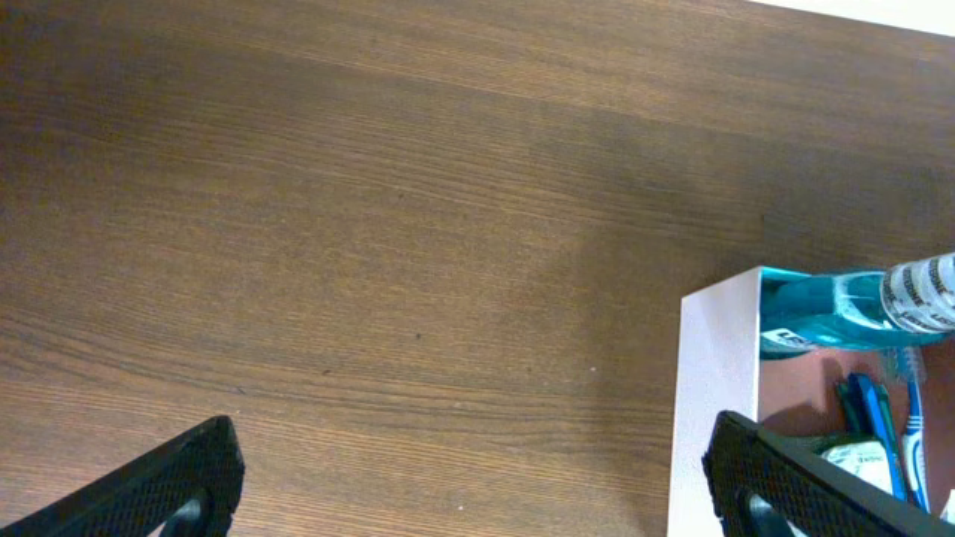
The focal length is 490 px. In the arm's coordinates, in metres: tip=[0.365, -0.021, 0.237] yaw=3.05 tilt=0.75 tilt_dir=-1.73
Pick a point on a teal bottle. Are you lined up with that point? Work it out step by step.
Teal bottle: at (867, 311)
Where the gripper would land if lowered straight down: (449, 422)
Gap right in the image ≈ 0.195 m
Gap up in the image ≈ 0.055 m
Image right, in the arm's axes = (cos(yaw), sin(yaw)) = (cos(3.05), sin(3.05)) = (-0.996, 0.091)
Image up, in the arm's axes = (-sin(yaw), cos(yaw)) = (-0.091, -0.996)
Move = gap right · image right + gap up · image up = 0.195 · (-0.996, 0.091) + 0.055 · (-0.091, -0.996) = (-0.199, -0.037) m
Target = tip + move = (0.365, -0.021) + (-0.199, -0.037) = (0.166, -0.058) m
Distance to move = √((-0.199)² + (-0.037)²) = 0.202 m
Lined up (within 0.02 m)? 0.202 ≥ 0.02, so no
